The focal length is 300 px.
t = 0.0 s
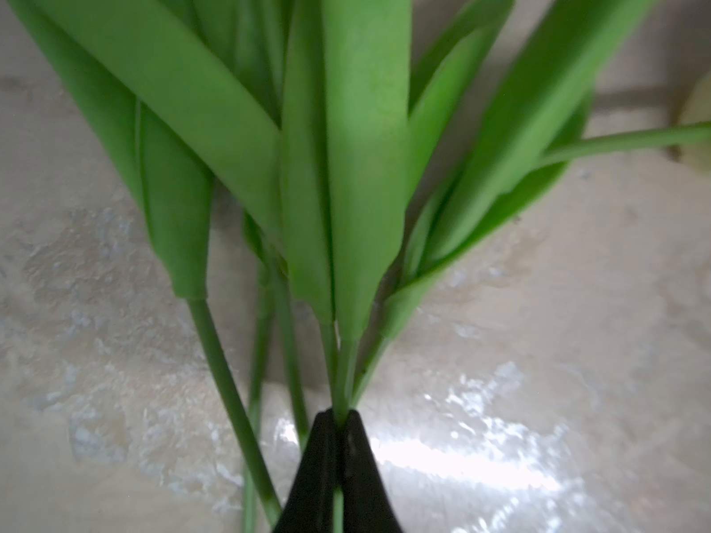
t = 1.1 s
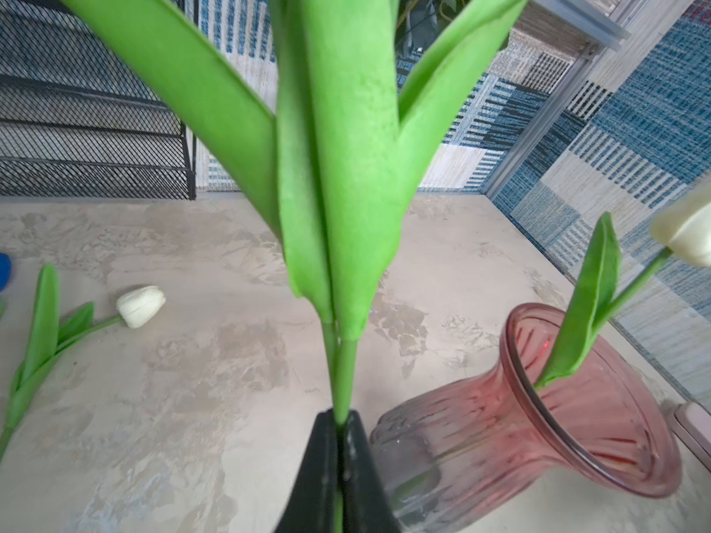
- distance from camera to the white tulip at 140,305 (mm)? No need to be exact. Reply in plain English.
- It's 302 millimeters away.
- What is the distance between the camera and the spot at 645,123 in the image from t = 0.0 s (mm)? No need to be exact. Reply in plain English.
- Around 99 millimeters.
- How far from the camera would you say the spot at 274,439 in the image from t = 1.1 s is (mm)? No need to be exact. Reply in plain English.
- 294 millimeters from the camera.
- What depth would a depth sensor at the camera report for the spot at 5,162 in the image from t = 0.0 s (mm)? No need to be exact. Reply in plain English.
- About 94 millimeters from the camera.
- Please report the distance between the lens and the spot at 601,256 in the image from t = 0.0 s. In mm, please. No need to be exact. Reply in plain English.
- Somewhere near 106 millimeters.
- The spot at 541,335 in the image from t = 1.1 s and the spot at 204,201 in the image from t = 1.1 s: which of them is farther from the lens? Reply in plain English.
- The spot at 204,201 in the image from t = 1.1 s.
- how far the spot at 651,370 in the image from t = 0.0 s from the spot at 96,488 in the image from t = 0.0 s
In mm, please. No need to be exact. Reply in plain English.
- The distance is about 209 millimeters.
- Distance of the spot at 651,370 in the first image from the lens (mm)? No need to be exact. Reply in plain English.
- Somewhere near 113 millimeters.
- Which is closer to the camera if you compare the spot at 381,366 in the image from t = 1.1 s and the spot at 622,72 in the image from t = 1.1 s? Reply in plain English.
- It's the spot at 381,366 in the image from t = 1.1 s.
